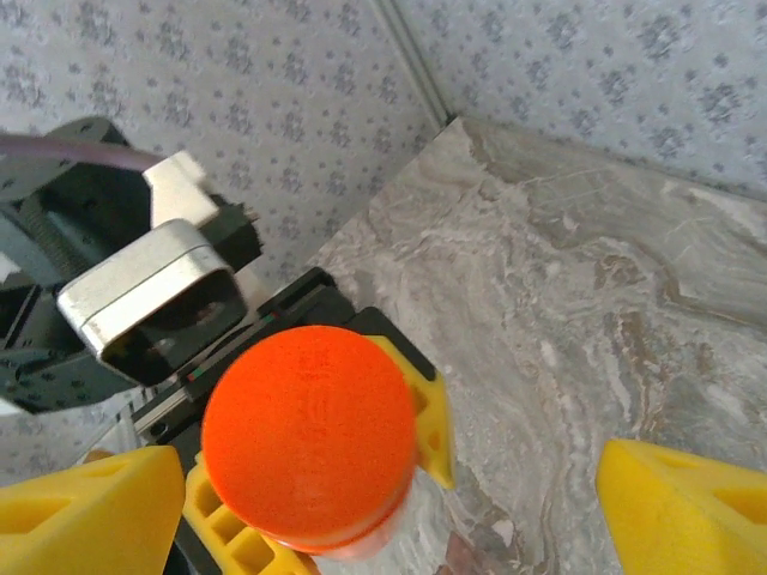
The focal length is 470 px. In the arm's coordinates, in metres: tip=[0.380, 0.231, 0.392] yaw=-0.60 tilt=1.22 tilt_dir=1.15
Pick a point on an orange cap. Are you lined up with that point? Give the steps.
Orange cap: at (309, 419)
Spot straight below the gripper: (403, 474)
Offset right in the image: about -0.017 m
Offset up in the image: about 0.012 m
Image right, in the arm's axes = (cos(yaw), sin(yaw)) = (cos(-0.60), sin(-0.60)) = (0.825, -0.565)
Image up, in the arm's axes = (-sin(yaw), cos(yaw)) = (0.565, 0.825)
Move = offset right * image right + offset up * image up = -0.017 * (0.825, -0.565) + 0.012 * (0.565, 0.825) = (-0.007, 0.020) m
New position = tip + move = (0.380, 0.231) + (-0.007, 0.020) = (0.373, 0.251) m
Length of the move = sqrt((-0.007)^2 + 0.020^2) = 0.021 m
Lined up (within 0.02 m)? 0.021 >= 0.02, so no
